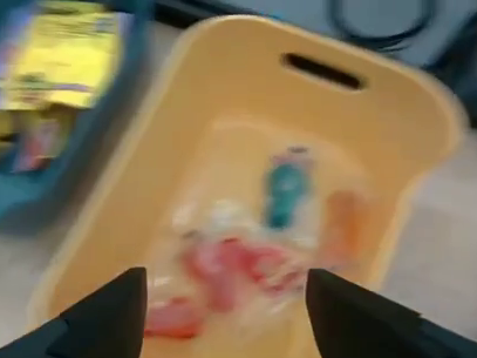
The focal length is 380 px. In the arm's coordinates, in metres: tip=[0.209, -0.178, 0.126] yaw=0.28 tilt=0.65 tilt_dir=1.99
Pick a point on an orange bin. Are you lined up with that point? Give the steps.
Orange bin: pixel (239, 101)
Going straight down, the gripper lands at: (231, 304)
Offset right in the picture ≈ 0.008 m
Offset up in the picture ≈ 0.133 m
Picture right, in the arm's axes = (cos(yaw), sin(yaw)) = (cos(0.28), sin(0.28)) = (0.961, 0.276)
Picture up, in the arm's axes = (-sin(yaw), cos(yaw)) = (-0.276, 0.961)
Move = offset right × picture right + offset up × picture up = 0.008 × (0.961, 0.276) + 0.133 × (-0.276, 0.961) = (-0.029, 0.130) m
New position = tip + move = (0.209, -0.178) + (-0.029, 0.130) = (0.180, -0.048) m
Distance to move = √((-0.029)² + 0.130²) = 0.133 m
Lined up (within 0.02 m)? 0.133 ≥ 0.02, so no
